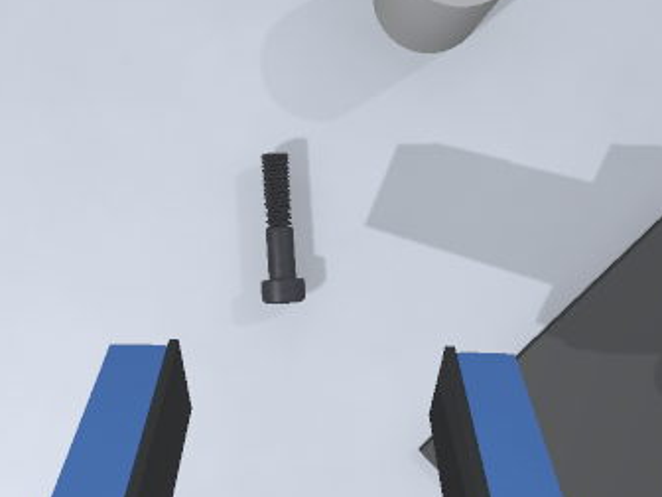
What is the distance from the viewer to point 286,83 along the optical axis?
16.8 cm

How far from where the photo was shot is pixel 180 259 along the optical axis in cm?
16.6

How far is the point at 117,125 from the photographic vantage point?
0.165 meters

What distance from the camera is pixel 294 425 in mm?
168

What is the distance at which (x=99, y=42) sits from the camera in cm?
16.5

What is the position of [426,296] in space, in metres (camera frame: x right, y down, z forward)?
(0.028, 0.014, 0.171)

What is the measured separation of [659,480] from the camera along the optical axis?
172 millimetres

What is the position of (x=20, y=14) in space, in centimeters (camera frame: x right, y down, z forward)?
(-8.9, -6.6, 16.3)

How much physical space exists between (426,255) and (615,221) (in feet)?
0.187

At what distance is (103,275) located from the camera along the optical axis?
6.47 inches

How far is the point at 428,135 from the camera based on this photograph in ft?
0.561
